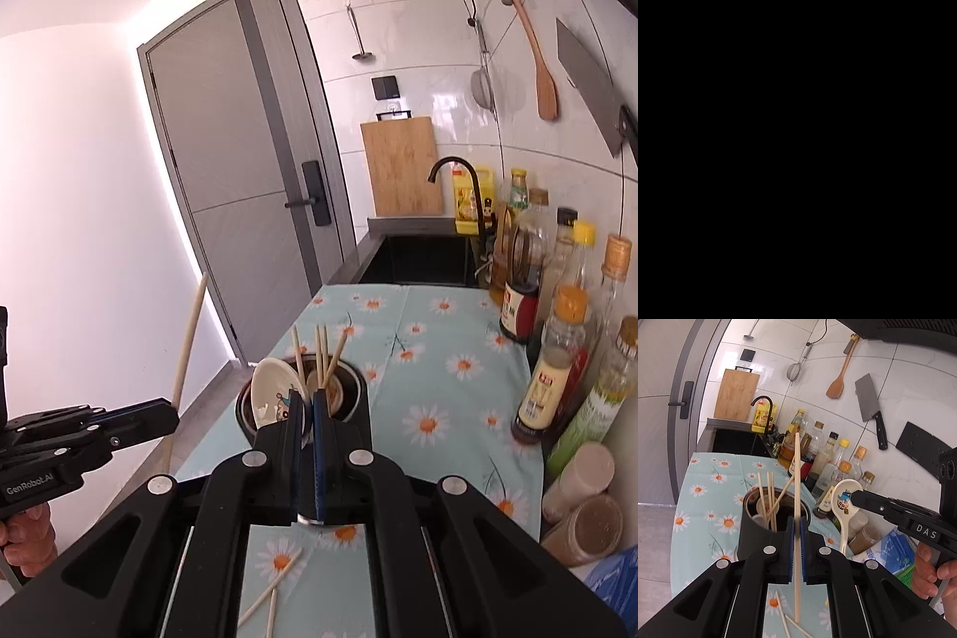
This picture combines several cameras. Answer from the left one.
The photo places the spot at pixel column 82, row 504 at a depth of 935 millimeters.
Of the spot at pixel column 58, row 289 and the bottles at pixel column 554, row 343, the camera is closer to the bottles at pixel column 554, row 343.
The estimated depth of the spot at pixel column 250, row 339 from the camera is 1826 millimeters.
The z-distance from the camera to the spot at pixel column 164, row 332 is 1502 millimeters.
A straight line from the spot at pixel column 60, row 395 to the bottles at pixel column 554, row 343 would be 1591 millimeters long.
